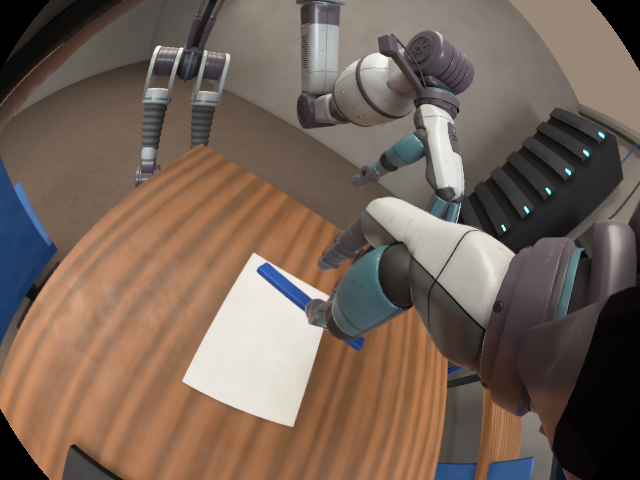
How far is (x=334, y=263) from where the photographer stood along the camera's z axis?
222 millimetres

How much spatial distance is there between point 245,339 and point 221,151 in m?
1.704

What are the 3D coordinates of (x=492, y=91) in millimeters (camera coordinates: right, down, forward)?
(1903, -1638, 1459)

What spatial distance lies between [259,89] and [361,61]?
8.600 ft

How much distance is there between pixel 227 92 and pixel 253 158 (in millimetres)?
1495

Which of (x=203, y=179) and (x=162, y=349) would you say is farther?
(x=203, y=179)

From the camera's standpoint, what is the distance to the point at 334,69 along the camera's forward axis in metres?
0.473

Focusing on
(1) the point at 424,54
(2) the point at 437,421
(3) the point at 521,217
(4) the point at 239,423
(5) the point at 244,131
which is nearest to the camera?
(1) the point at 424,54

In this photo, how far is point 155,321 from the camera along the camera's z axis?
24.1 centimetres

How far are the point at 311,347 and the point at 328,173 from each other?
2037 mm

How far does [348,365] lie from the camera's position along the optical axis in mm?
361

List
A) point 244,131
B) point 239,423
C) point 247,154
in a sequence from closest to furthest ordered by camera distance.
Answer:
point 239,423, point 247,154, point 244,131

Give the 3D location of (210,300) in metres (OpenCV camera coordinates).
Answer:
(-0.174, 0.096, 0.308)

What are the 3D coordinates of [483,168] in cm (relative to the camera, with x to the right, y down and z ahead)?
(205.8, -90.0, 210.1)

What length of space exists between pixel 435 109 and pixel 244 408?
0.474 meters

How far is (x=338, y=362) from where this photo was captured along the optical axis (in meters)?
0.356

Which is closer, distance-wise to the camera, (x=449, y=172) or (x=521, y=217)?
(x=449, y=172)

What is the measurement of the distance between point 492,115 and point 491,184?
3.051ft

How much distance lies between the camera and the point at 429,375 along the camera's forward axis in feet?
1.428

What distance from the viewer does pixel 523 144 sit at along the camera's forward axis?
1244 mm

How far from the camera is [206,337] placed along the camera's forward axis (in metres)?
0.270

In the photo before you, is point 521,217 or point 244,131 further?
point 244,131

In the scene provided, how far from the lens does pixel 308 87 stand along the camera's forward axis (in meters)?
0.503
